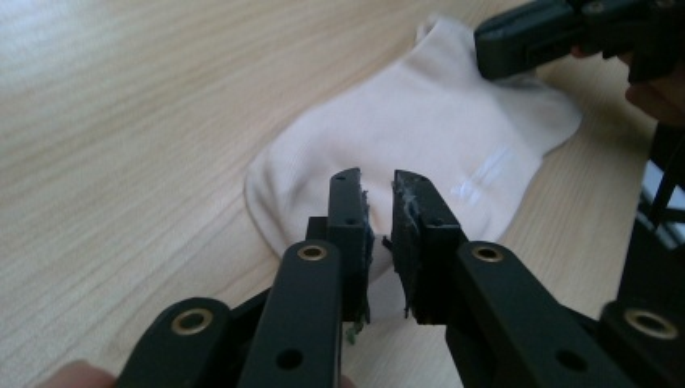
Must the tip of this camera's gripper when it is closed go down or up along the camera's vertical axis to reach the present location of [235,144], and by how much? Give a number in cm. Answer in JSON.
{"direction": "up", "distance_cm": 2.5}

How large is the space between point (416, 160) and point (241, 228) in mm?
72

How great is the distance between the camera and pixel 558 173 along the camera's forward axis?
0.181 meters

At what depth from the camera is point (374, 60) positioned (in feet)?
0.561

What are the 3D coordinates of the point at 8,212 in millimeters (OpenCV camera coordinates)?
(-87, 5, 91)

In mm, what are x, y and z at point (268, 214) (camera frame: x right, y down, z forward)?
(-24, 7, 115)

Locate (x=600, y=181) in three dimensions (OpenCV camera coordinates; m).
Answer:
(0.142, -0.007, 0.191)

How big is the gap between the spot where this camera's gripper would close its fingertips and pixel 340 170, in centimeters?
2.1

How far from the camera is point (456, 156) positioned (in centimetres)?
15.3

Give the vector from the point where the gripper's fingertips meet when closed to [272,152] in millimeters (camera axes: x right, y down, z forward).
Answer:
(-34, -22, 10)

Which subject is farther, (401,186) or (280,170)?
(280,170)

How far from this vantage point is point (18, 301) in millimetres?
83

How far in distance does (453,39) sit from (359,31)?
0.159ft

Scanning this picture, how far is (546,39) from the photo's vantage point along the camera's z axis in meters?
0.159

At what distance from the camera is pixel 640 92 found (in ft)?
0.637

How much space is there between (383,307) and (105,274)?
0.258 feet

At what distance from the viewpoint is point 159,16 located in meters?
0.138

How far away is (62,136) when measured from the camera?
0.104 meters

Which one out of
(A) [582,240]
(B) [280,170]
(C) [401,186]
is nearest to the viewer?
(C) [401,186]

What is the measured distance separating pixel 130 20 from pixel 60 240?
0.088 m

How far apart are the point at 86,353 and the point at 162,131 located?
0.067m

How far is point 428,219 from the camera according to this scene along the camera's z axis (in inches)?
2.96

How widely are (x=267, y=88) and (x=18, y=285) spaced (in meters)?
0.098

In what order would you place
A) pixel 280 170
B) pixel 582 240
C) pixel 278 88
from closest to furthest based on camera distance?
1. pixel 280 170
2. pixel 278 88
3. pixel 582 240

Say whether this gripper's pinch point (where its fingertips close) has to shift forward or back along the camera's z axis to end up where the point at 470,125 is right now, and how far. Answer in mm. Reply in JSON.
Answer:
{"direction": "forward", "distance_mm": 51}

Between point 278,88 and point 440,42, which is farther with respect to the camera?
point 440,42
